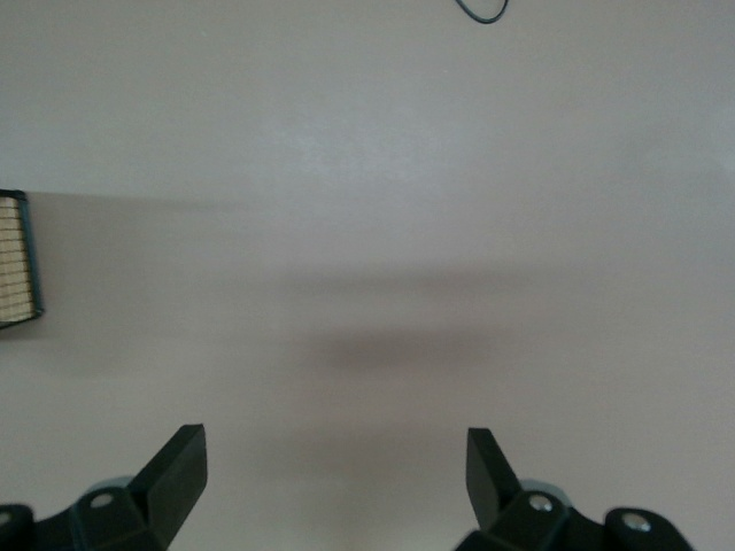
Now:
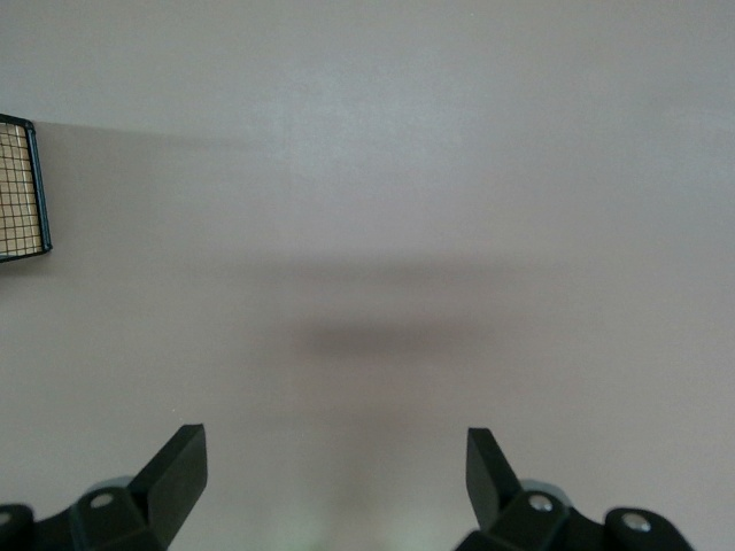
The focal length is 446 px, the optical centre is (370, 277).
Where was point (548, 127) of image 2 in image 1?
[527, 175]
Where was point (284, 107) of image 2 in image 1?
[265, 167]
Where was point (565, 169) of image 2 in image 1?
[547, 215]
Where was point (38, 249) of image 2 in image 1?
[30, 315]
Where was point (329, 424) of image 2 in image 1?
[322, 478]
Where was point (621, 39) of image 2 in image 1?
[595, 87]
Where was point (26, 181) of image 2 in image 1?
[19, 250]
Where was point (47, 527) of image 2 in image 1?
on the gripper
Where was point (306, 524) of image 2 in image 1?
out of view
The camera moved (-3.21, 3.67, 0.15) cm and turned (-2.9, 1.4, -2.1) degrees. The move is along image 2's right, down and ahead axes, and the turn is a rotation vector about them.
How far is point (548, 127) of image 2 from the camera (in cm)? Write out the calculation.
In image 1: (527, 175)
Lens distortion: small
Without the rotation = (527, 175) rotated by (2.9, -1.4, 2.1) degrees = (521, 158)
Disparity in y = 158 - 127 = 31 px
Pixels from centre = 158 - 277 = -119 px
Depth = (focal length * move down - pixels from centre * move ahead) / disparity = (446 * 3.67 - (-119) * 0.15) / 31 = (1636.82 - (-17.85)) / 31 = 1654.67 / 31 = 53.4 cm
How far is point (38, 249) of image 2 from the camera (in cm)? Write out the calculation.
In image 1: (30, 315)
Lens distortion: small
Without the rotation = (30, 315) rotated by (2.9, -1.4, 2.1) degrees = (12, 280)
Disparity in y = 280 - 249 = 31 px
Pixels from centre = 280 - 277 = 3 px
Depth = (focal length * move down - pixels from centre * move ahead) / disparity = (446 * 3.67 - 3 * 0.15) / 31 = (1636.82 - 0.45) / 31 = 1636.37 / 31 = 52.8 cm
